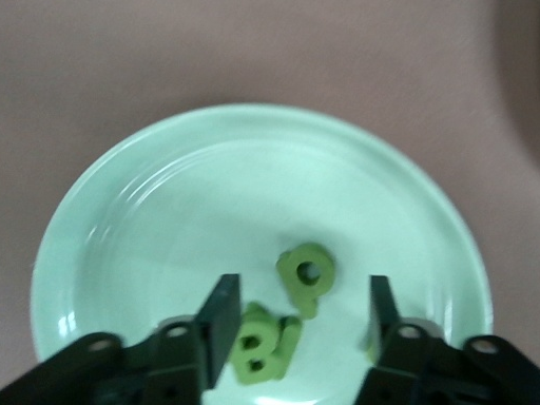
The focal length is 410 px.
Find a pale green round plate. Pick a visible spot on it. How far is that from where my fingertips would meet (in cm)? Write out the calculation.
Where the fingertips would meet: at (303, 310), depth ≈ 16.4 cm
Pale green round plate: at (216, 189), depth ≈ 18.5 cm
Forward = object depth - fingertip depth = 18.5 - 16.4 = 2.1 cm
Right of the fingertips ≈ -4.1 cm
Down from the fingertips ≈ -4.7 cm
Total distance = √(forward² + right² + down²) = √(2.1² + (-4.1)² + (-4.7)²) = 6.6 cm
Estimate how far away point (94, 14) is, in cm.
17.9
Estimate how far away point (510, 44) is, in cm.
17.5
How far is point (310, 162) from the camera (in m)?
0.180
